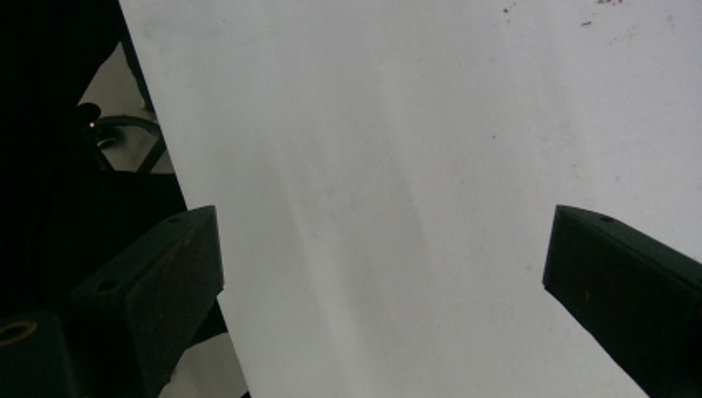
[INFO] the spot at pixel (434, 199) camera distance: 0.189 m
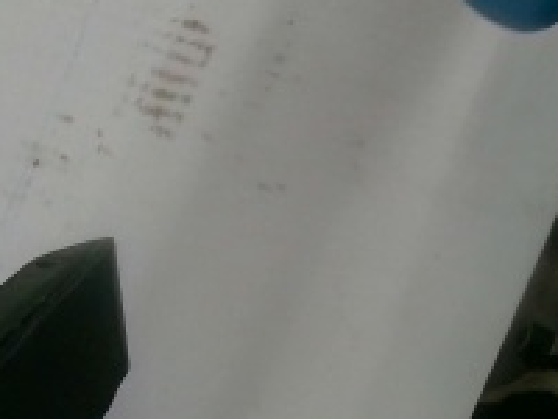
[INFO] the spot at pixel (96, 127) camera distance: 0.372 m
